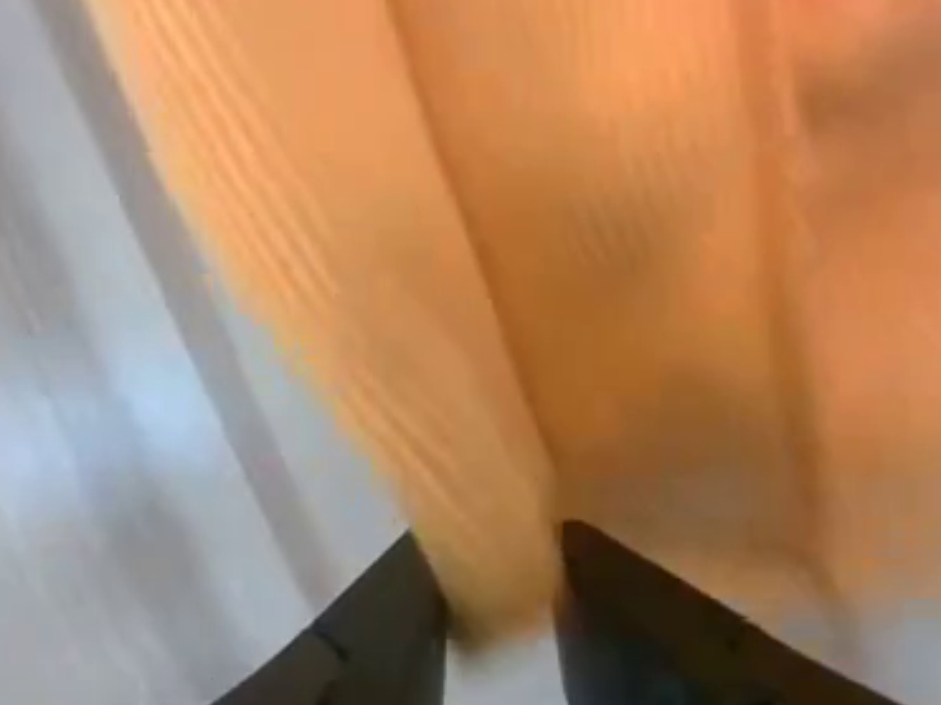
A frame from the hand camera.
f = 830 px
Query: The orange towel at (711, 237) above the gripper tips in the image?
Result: Yes.
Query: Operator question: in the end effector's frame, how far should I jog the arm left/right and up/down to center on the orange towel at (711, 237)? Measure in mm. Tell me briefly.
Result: Move the gripper 27 mm right and 40 mm up.
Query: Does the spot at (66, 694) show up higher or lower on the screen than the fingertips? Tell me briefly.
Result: In the shot, the spot at (66, 694) appears lower than the fingertips.
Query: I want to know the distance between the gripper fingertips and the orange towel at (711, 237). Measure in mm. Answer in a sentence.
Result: Measured at the fingertips, my distance to the orange towel at (711, 237) is 49 mm.
